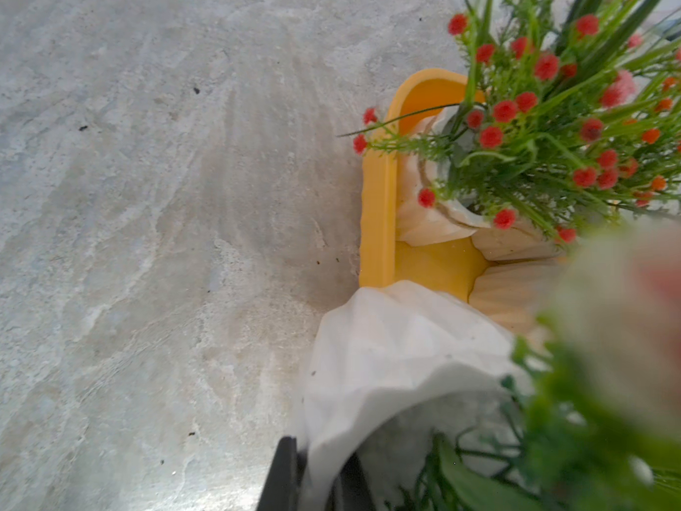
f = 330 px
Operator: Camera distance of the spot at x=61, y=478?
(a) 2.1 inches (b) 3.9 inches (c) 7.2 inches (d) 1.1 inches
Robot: (c) 7.2 inches
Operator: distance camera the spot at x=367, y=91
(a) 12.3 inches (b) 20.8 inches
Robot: (a) 12.3 inches
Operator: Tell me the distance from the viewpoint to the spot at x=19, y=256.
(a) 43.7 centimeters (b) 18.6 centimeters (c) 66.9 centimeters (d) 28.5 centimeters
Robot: (b) 18.6 centimeters
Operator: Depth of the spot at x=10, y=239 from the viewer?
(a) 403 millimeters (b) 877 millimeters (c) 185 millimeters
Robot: (c) 185 millimeters
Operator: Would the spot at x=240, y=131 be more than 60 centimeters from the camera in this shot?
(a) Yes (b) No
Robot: (b) No
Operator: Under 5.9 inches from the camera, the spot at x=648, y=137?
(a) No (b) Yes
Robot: (a) No
